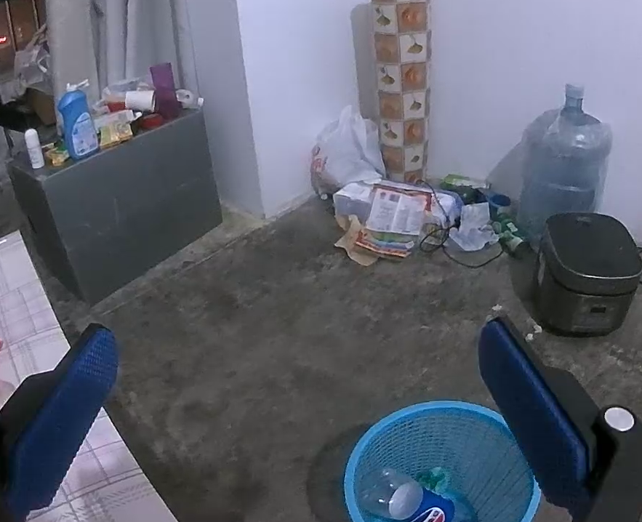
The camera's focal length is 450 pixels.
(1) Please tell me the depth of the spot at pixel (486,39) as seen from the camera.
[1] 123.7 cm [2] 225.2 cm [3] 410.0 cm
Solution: 1
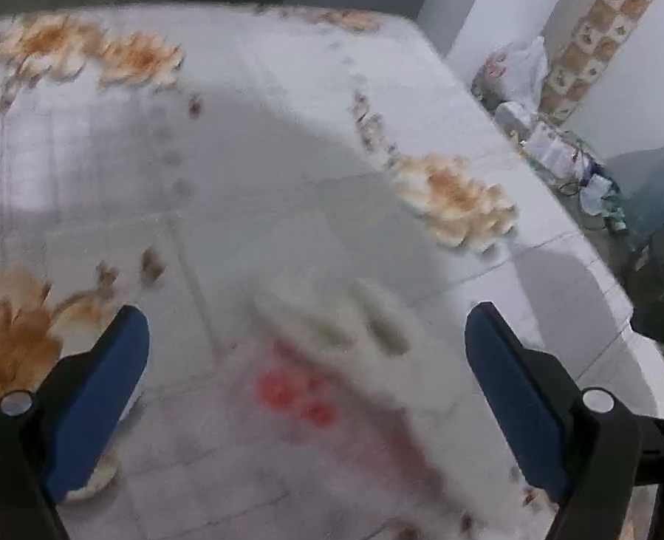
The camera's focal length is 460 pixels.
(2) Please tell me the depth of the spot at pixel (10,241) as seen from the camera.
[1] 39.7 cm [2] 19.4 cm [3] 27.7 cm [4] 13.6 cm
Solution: 2
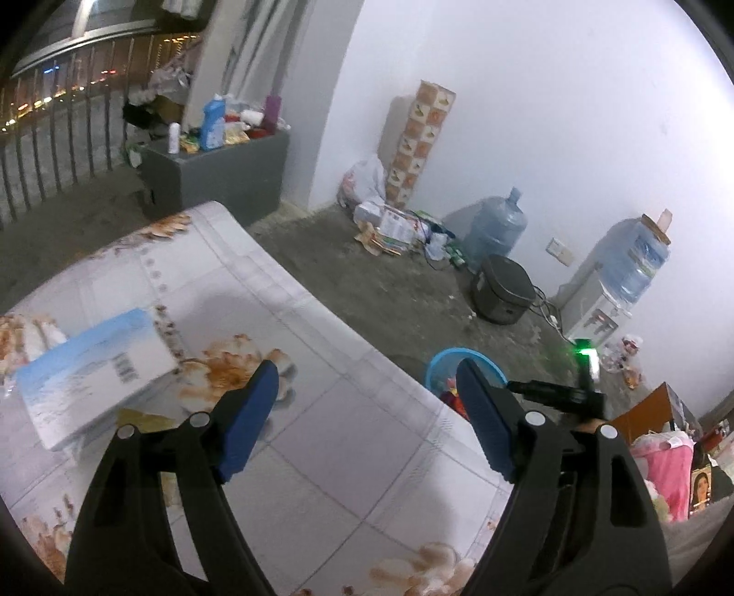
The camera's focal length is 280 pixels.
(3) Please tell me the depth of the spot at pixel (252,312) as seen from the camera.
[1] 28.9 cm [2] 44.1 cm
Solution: 1
